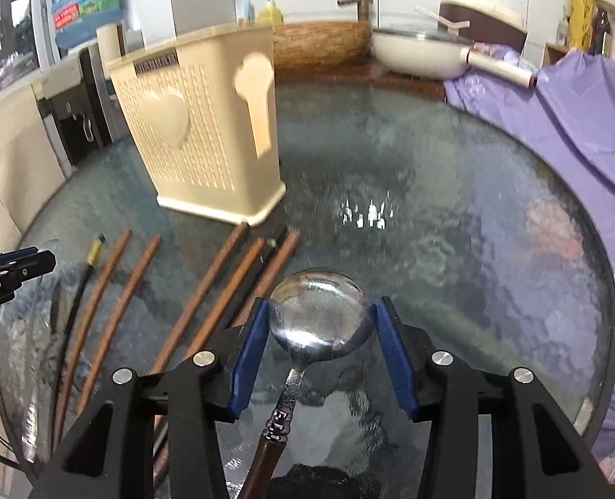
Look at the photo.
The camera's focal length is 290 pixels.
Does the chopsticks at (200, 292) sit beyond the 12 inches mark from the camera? No.
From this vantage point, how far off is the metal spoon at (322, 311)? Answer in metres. 0.115 metres.
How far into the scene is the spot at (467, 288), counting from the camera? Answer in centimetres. 17.7 centimetres.
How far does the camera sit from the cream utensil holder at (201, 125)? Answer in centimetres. 18.0 centimetres.
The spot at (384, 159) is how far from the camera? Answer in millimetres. 303 millimetres.
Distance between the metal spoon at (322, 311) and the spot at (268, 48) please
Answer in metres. 0.183 metres.
